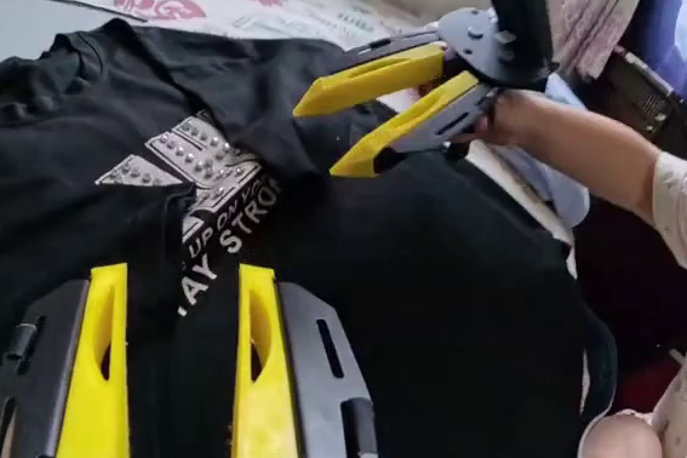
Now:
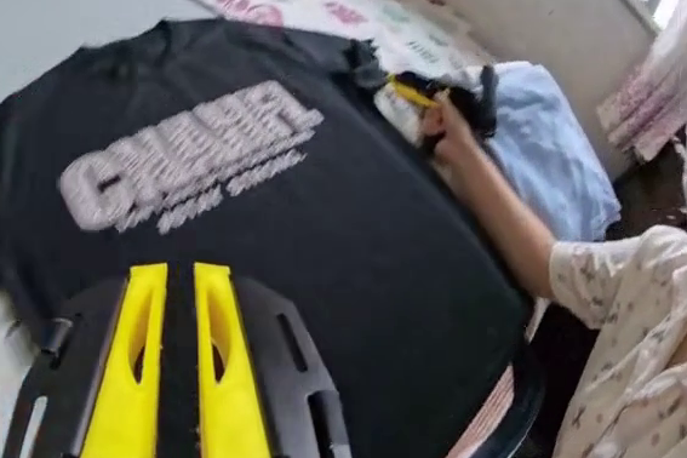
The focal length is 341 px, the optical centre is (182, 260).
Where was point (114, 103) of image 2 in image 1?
[6, 157]
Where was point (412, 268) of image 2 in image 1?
[487, 286]
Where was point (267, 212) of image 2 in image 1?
[306, 277]
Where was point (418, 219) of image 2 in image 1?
[465, 219]
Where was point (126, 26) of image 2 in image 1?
[7, 51]
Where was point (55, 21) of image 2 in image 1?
out of view
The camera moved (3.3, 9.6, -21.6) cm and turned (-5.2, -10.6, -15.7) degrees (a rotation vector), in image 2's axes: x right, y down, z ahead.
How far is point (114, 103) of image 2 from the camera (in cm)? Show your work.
In image 1: (6, 157)
Lens distortion: too large to triangulate
Estimated depth: about 57.2 cm
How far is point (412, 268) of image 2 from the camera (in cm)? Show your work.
In image 1: (487, 286)
Lens distortion: too large to triangulate
Estimated depth: about 45.7 cm
